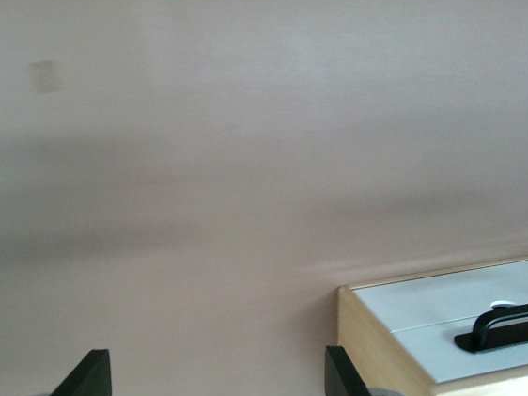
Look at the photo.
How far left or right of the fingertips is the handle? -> right 27 cm
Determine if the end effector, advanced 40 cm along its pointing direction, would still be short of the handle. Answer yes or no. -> no
